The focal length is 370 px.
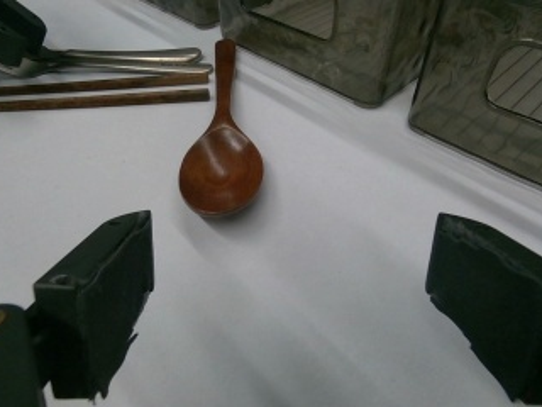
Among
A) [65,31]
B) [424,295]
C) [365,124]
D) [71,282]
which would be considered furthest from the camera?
[65,31]

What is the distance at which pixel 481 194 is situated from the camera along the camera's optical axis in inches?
7.09

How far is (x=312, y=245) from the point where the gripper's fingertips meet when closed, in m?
0.053

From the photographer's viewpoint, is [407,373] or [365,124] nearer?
[407,373]

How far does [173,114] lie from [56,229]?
100 mm

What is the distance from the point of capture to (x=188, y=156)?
186 mm

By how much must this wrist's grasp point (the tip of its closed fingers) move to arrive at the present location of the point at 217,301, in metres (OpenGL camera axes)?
(-0.025, -0.032, -0.033)

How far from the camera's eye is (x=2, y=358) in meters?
0.047

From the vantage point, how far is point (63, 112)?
0.776 feet

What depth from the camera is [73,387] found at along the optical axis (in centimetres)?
6.2

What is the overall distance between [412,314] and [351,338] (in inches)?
1.00

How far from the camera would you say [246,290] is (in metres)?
0.148

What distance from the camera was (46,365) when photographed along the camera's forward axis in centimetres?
6.0

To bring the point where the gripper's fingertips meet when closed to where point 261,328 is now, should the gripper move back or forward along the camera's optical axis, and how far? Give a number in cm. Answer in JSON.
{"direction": "forward", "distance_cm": 2.5}

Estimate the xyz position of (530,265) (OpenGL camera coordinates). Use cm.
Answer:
(4.8, -1.2, -7.0)

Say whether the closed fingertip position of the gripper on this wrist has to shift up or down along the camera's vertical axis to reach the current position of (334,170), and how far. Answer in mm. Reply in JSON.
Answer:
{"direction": "up", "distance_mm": 24}

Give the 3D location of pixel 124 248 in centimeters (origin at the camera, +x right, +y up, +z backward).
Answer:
(-3.0, -0.9, -7.3)

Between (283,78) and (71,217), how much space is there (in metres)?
0.160

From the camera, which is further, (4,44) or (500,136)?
(4,44)

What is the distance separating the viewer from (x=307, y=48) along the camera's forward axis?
9.23 inches

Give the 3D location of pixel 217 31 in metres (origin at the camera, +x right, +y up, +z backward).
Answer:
(-0.045, 0.145, -0.307)

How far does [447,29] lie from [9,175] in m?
0.237

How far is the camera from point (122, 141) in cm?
21.4

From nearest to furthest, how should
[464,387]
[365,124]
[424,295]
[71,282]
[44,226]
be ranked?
[71,282]
[464,387]
[424,295]
[44,226]
[365,124]

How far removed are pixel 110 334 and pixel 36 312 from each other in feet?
0.047

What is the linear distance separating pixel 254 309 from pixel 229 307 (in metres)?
0.010

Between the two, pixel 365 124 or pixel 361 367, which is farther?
pixel 365 124
